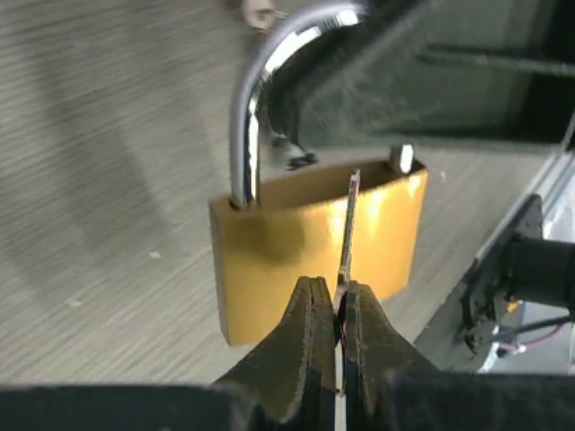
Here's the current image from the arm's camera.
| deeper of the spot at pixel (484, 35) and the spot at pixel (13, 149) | The spot at pixel (13, 149). |
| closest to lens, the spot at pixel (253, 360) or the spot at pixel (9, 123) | The spot at pixel (253, 360). |
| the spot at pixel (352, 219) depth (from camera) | 6 in. |
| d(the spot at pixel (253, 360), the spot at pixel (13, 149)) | 5 in. |
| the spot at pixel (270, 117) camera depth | 5 in. |
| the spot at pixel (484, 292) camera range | 18 in. |
